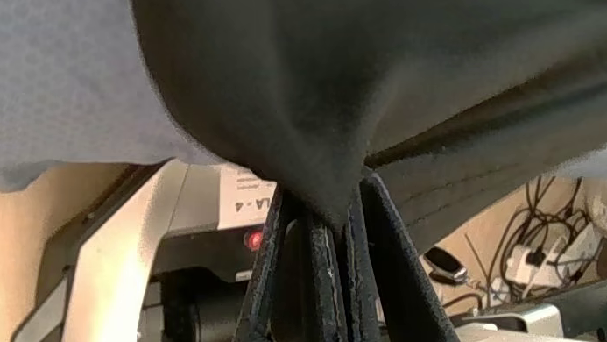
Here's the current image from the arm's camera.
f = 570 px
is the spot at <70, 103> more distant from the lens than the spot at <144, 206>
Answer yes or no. No.
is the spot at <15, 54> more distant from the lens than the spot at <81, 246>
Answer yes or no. No.
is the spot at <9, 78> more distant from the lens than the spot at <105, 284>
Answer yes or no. No.
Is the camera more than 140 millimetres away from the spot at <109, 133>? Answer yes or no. Yes.
